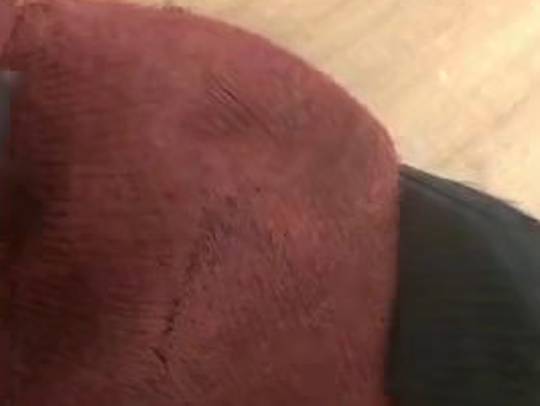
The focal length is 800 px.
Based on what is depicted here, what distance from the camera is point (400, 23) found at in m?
0.140

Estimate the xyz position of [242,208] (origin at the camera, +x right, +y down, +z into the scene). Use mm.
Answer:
(-3, 0, 91)

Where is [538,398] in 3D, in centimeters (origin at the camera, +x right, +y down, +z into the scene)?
(2.2, 1.6, 7.5)

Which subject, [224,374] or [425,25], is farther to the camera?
[425,25]

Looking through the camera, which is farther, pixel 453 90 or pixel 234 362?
pixel 453 90

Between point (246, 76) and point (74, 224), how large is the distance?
27 millimetres

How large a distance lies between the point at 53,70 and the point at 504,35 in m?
0.086

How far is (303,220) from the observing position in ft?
0.307

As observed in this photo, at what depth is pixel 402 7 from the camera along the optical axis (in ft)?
0.462

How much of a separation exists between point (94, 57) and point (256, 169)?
0.023 m

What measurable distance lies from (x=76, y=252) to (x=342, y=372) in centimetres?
3.2

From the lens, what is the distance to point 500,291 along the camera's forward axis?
8.2 centimetres

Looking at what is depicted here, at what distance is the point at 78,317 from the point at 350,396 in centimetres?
3.1

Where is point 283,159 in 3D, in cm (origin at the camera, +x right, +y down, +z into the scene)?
(0.1, -0.5, 9.4)

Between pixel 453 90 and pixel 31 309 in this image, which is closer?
pixel 31 309

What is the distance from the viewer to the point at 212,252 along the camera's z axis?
0.294 feet

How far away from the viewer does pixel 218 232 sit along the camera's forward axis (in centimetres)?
9.0

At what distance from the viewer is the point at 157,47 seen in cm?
9.4

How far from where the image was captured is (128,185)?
0.088 metres

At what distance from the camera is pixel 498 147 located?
0.140 metres

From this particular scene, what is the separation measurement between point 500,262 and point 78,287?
0.043 metres
